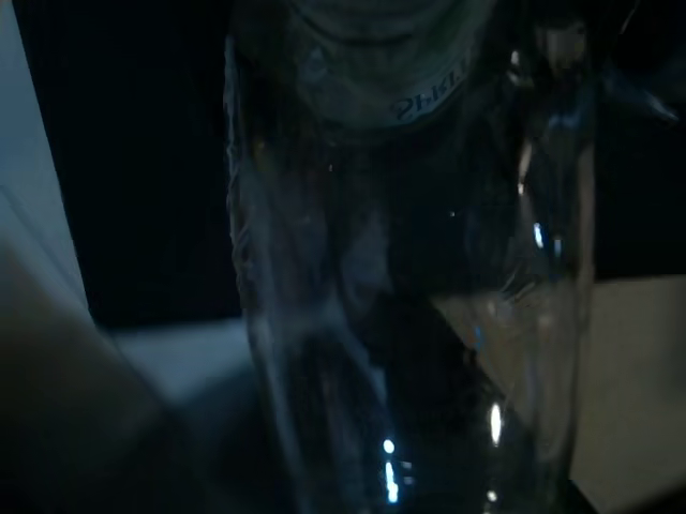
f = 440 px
the spot at pixel column 205, row 275 depth estimate	0.18 m
viewer distance to the spot at pixel column 392, row 302	0.12 m
the spot at pixel column 147, row 36 observed depth	0.18 m
